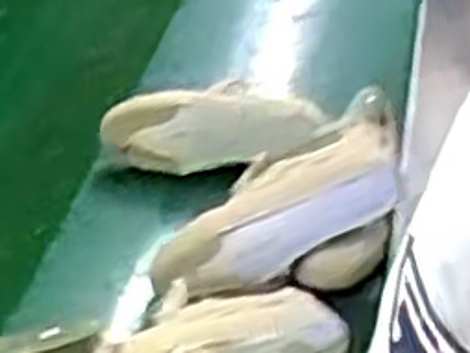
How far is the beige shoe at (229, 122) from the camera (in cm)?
139.9
